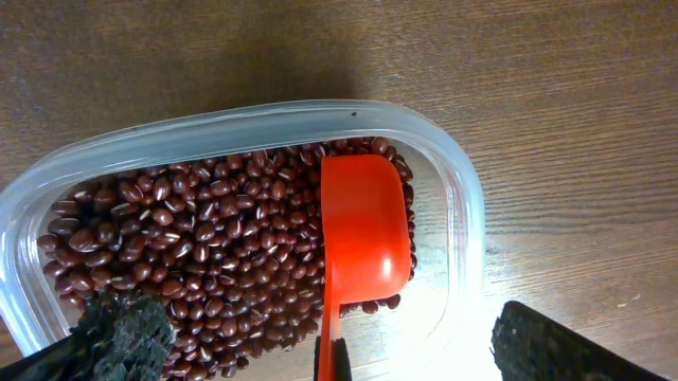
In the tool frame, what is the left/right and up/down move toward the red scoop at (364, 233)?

Correction is 10 mm to the right and 6 mm up.

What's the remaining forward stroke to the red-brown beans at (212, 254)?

Still 39 mm.

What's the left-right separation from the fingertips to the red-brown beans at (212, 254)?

Close to 48 mm to the left.

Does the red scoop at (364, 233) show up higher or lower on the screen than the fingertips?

The red scoop at (364, 233) is higher in the picture.

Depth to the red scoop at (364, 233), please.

The red scoop at (364, 233) sits about 122 mm away.

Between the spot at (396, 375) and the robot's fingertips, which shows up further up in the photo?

In the photo, the robot's fingertips appear further up.

